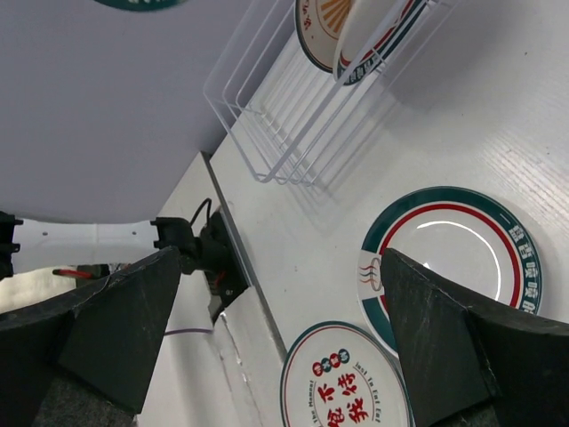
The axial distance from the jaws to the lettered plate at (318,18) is 35.1 cm.
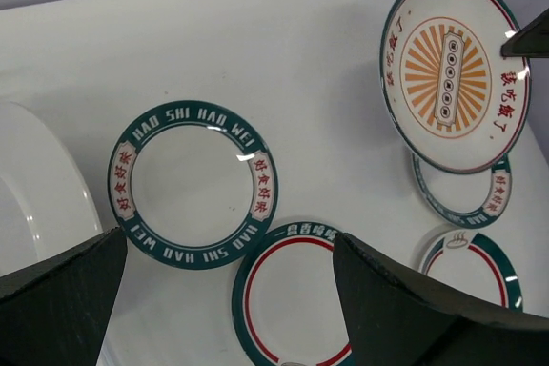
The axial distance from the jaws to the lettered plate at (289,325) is 8.3 cm.
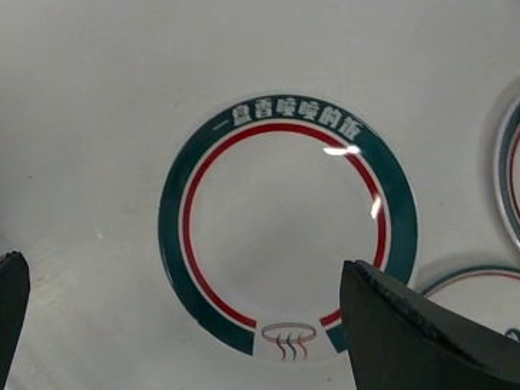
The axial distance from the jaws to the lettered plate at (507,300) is 14.8 cm.
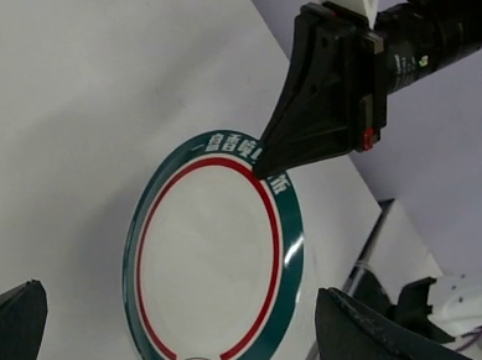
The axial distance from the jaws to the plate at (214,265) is 14.7 cm.
